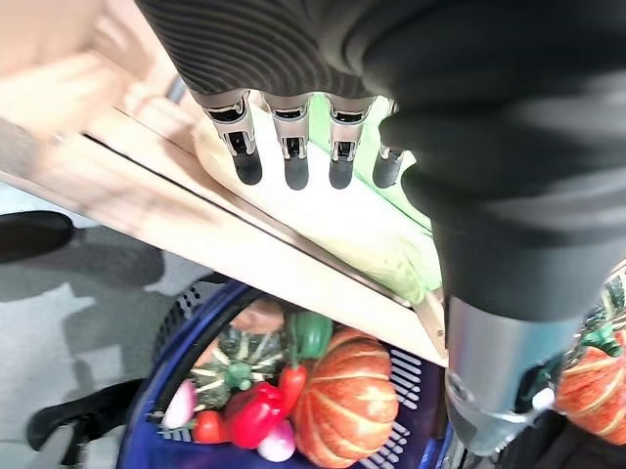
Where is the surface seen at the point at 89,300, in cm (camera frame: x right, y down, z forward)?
(-38.8, 8.1, 51.9)

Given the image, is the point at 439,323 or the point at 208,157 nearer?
the point at 208,157

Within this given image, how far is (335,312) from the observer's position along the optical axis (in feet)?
0.855

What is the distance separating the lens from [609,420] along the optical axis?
42.1 cm

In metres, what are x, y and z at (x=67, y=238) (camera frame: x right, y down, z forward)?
(-0.410, -0.023, 0.500)

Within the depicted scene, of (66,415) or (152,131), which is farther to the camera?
(66,415)

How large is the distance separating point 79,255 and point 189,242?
17.25 inches

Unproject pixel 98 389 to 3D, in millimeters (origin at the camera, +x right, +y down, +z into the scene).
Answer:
(-386, 239, 536)

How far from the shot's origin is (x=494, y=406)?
66 mm

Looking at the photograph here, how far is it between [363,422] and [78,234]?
1.781 ft

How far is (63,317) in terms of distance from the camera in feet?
1.654

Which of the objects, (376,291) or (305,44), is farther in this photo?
(376,291)

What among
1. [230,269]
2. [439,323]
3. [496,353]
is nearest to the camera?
[496,353]

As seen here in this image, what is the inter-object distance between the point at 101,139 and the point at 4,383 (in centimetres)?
54.0

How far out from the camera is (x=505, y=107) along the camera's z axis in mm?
41

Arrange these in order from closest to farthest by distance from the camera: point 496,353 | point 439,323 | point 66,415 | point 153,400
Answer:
point 496,353 → point 153,400 → point 439,323 → point 66,415

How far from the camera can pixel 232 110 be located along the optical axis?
0.113m

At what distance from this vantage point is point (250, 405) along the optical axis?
44.3 centimetres

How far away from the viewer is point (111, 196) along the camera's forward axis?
0.178m

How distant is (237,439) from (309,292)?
31.8 centimetres

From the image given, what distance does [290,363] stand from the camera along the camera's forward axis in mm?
485

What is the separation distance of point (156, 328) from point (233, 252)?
0.452 m

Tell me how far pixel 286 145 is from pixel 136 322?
548mm
